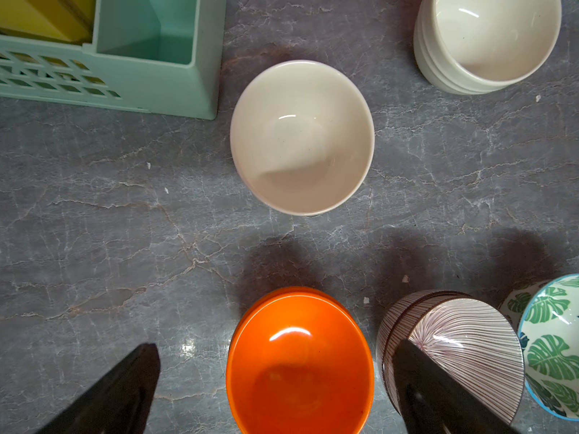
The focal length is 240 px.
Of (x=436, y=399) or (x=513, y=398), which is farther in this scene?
(x=513, y=398)

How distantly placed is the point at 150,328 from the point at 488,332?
1.020ft

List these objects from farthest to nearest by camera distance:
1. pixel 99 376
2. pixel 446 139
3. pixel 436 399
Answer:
pixel 446 139 > pixel 99 376 > pixel 436 399

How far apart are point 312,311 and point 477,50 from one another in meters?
0.30

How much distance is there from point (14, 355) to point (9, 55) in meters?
0.25

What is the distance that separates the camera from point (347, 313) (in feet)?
0.63

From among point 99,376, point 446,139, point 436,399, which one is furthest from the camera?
point 446,139

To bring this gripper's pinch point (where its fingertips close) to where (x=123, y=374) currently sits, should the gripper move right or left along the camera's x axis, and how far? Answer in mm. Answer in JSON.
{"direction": "left", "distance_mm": 46}

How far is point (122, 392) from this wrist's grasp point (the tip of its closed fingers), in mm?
51

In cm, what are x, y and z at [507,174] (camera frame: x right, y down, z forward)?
(23.9, -4.4, 28.4)

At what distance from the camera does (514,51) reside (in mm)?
242

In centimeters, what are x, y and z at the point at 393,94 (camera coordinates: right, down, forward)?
(11.0, -12.3, 26.7)

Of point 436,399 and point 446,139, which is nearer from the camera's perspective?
point 436,399

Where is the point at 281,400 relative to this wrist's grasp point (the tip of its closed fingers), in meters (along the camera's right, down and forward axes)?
(-0.002, 0.102, 0.122)

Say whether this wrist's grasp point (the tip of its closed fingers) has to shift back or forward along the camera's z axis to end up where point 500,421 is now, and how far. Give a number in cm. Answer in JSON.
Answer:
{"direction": "back", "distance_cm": 3.3}

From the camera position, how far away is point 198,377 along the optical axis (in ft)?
0.80

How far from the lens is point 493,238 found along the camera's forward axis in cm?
28.3

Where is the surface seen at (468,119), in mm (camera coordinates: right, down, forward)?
(195, -100, 278)

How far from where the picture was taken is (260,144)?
0.23 m

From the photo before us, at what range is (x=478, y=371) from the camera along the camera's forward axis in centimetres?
23.0

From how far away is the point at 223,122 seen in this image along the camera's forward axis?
245mm

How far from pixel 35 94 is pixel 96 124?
0.175ft

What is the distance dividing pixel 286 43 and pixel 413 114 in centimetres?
15.2

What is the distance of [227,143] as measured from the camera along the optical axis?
24.6 centimetres

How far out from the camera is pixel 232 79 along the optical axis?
0.805 feet

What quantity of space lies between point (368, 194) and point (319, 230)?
64mm
